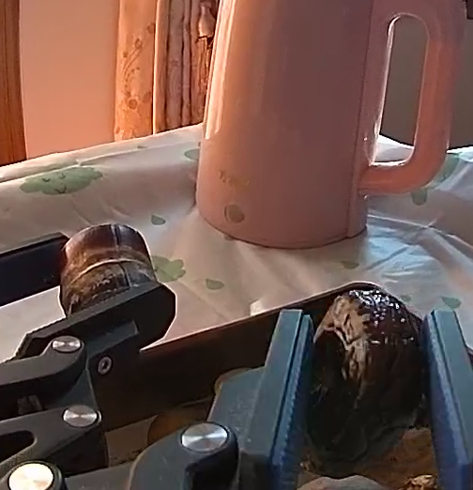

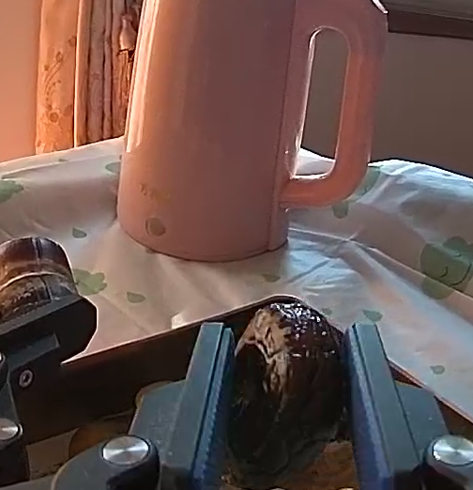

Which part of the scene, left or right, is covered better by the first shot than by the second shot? left
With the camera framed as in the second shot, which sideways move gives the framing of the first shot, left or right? left
